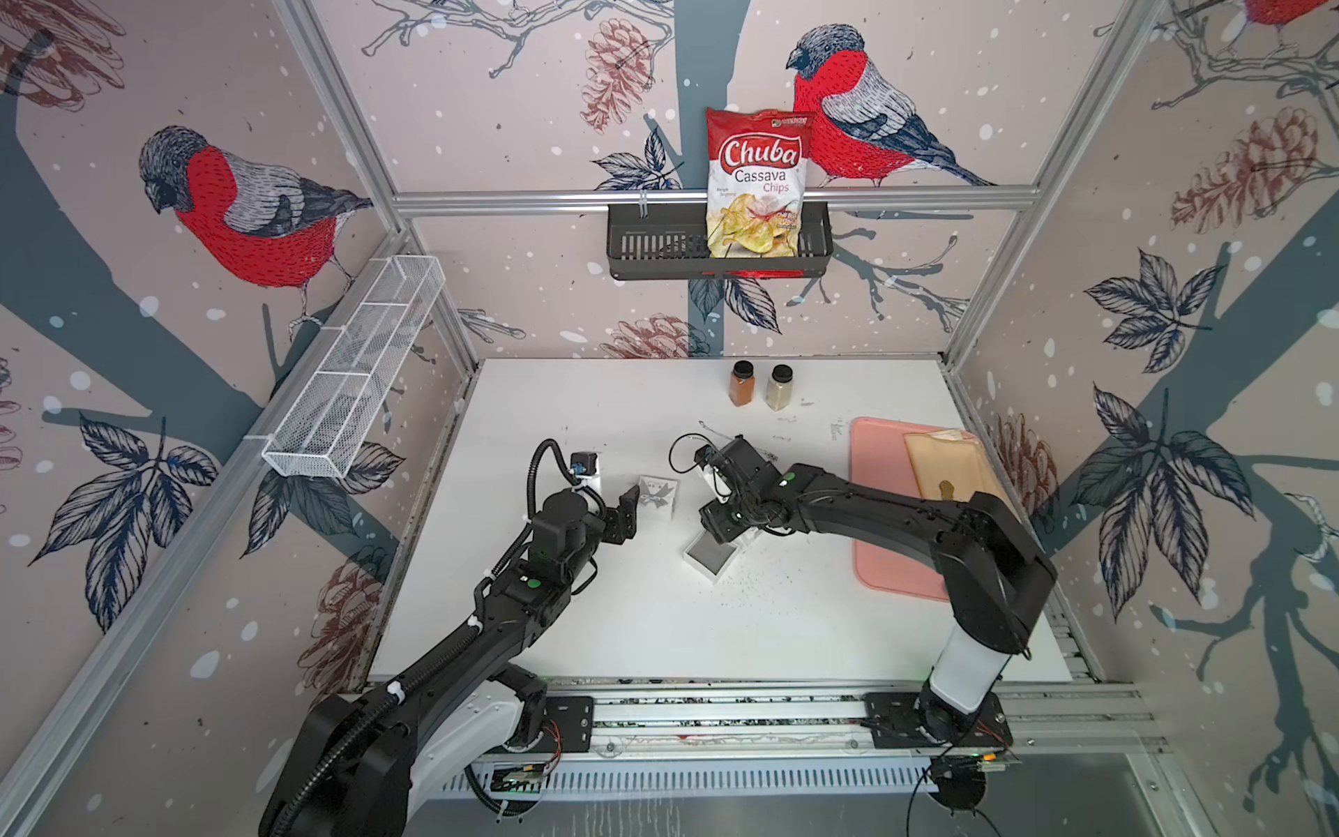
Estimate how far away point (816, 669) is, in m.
0.81
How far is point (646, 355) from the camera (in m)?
1.27
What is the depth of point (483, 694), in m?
0.61
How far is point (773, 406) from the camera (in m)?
1.13
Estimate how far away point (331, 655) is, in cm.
79.7
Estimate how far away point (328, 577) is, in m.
0.80
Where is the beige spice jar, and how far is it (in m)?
(780, 386), 1.074 m
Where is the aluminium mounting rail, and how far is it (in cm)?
(633, 722), 75.9 cm
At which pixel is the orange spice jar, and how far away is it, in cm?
(742, 383), 108.0 cm
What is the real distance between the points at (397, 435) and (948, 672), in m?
0.99
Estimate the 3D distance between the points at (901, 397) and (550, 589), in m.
0.88
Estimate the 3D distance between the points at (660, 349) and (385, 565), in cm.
73.0
